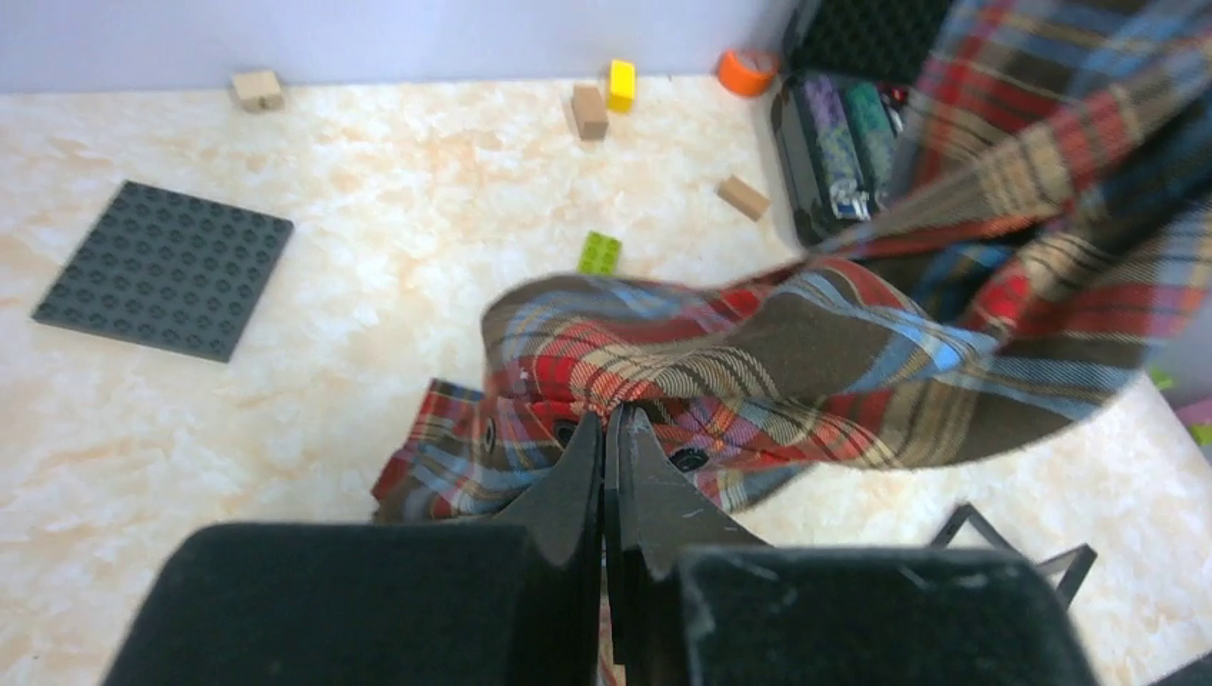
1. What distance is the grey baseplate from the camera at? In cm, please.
46 centimetres.
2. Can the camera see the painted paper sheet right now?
No.
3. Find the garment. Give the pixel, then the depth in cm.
x=801, y=358, 17 centimetres
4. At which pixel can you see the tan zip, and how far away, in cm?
I can't tell, because I don't see any tan zip.
